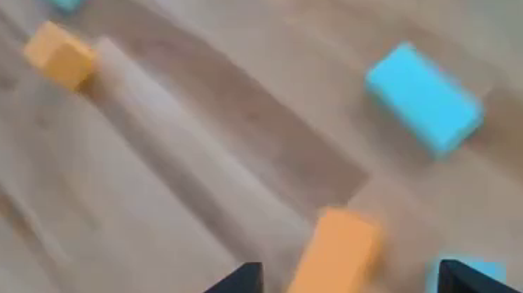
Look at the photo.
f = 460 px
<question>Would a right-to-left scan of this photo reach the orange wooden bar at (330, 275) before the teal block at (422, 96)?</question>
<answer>no</answer>
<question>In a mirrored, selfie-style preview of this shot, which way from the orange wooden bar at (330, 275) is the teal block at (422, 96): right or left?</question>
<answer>left</answer>
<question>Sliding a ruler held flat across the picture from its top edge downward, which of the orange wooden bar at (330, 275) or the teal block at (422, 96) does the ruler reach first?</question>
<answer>the teal block</answer>
